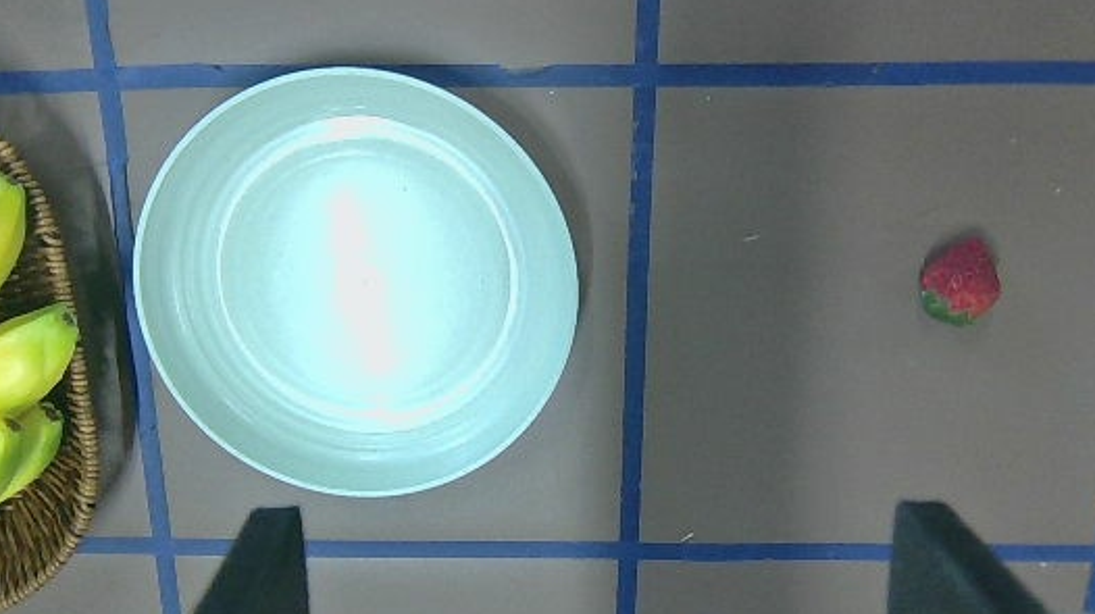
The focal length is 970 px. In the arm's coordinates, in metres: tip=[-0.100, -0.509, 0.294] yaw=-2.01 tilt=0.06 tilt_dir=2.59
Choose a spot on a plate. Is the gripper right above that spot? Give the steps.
Plate: pixel (359, 282)
Going straight down, the gripper lands at: (570, 201)
Offset right in the image ≈ -0.097 m
Offset up in the image ≈ -0.036 m
Image right, in the arm's axes = (cos(yaw), sin(yaw)) = (cos(-2.01), sin(-2.01)) = (-0.425, -0.905)
Image up, in the arm's axes = (-sin(yaw), cos(yaw)) = (0.905, -0.425)
Move = offset right × image right + offset up × image up = -0.097 × (-0.425, -0.905) + (-0.036) × (0.905, -0.425) = (0.009, 0.103) m
New position = tip + move = (-0.100, -0.509) + (0.009, 0.103) = (-0.091, -0.406) m
Distance to move = √(0.009² + 0.103²) = 0.103 m
Lined up (within 0.02 m)? 0.103 ≥ 0.02, so no
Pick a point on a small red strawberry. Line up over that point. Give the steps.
Small red strawberry: pixel (960, 286)
Going straight down, the gripper lands at: (570, 201)
Offset right in the image ≈ 0.168 m
Offset up in the image ≈ -0.035 m
Image right, in the arm's axes = (cos(yaw), sin(yaw)) = (cos(-2.01), sin(-2.01)) = (-0.425, -0.905)
Image up, in the arm's axes = (-sin(yaw), cos(yaw)) = (0.905, -0.425)
Move = offset right × image right + offset up × image up = 0.168 × (-0.425, -0.905) + (-0.035) × (0.905, -0.425) = (-0.103, -0.137) m
New position = tip + move = (-0.100, -0.509) + (-0.103, -0.137) = (-0.203, -0.646) m
Distance to move = √((-0.103)² + (-0.137)²) = 0.171 m
Lined up before moving (within 0.02 m)? 0.171 ≥ 0.02, so no
